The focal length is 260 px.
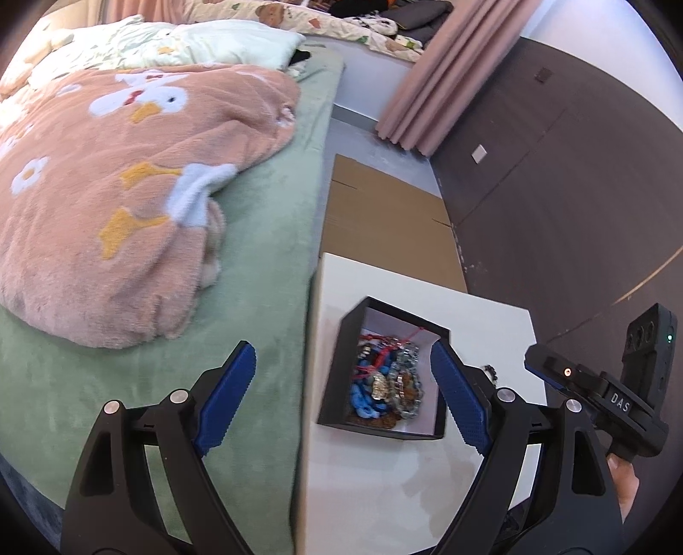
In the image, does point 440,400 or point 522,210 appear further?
point 522,210

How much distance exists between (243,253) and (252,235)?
0.090ft

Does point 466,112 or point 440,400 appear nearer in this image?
point 440,400

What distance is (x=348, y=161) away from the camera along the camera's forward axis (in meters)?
1.284

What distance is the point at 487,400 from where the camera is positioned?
7.0cm

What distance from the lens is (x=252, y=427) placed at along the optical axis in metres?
0.194

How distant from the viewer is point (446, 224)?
1.323 meters

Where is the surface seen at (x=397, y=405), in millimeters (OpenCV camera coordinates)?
(53, 125, 223)

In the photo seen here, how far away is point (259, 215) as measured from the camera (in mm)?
318

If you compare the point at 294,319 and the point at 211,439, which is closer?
the point at 211,439

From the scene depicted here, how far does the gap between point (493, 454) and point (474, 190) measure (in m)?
1.403

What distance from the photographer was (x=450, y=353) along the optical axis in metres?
0.098

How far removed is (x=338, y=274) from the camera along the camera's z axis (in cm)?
31.5

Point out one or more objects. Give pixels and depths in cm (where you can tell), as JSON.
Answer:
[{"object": "jewelry box", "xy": [386, 432], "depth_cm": 18.6}, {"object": "red cord bracelet", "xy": [380, 358]}, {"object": "pink duck-print blanket", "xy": [107, 214]}, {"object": "white table", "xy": [384, 491], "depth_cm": 19.6}, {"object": "bed", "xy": [265, 273], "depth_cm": 28.1}]

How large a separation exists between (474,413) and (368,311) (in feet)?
0.609

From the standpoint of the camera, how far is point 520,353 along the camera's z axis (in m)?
0.376

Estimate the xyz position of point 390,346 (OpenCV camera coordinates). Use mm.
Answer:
(50, 73, 255)

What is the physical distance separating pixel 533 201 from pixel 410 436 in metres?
1.046
